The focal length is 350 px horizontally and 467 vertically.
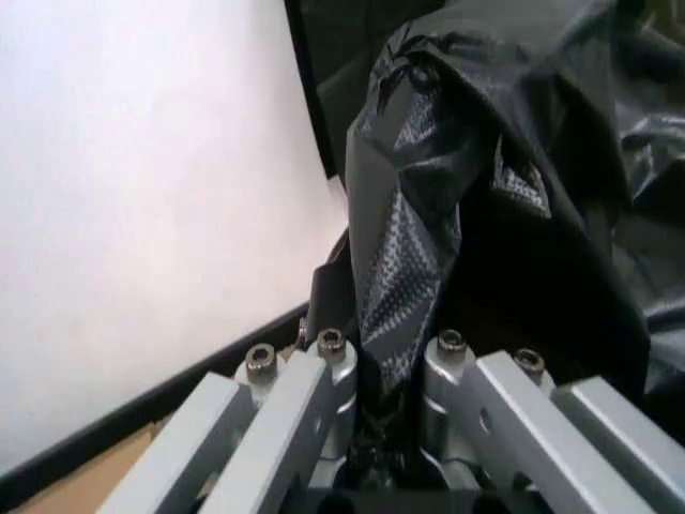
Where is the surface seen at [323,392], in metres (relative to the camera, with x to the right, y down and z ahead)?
(-0.004, 0.022, 0.079)

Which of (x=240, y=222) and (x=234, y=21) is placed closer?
(x=234, y=21)

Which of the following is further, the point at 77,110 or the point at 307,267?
the point at 307,267

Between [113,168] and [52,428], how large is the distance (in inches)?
13.66

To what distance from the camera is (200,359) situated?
56.7 centimetres

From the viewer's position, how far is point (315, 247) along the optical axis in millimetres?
551

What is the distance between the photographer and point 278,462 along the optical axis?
61 mm

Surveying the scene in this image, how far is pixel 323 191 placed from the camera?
515mm

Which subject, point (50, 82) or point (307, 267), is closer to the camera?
point (50, 82)

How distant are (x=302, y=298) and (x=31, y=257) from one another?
14.03 inches

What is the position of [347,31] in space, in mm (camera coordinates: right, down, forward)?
(7, -196, 395)

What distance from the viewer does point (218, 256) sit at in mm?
501

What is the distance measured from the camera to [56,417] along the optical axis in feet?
1.715

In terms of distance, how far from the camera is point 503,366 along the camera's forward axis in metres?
0.075

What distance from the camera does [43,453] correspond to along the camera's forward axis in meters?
0.540

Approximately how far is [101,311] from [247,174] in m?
0.249

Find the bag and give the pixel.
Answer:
(412, 214)

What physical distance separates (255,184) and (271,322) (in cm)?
19.0
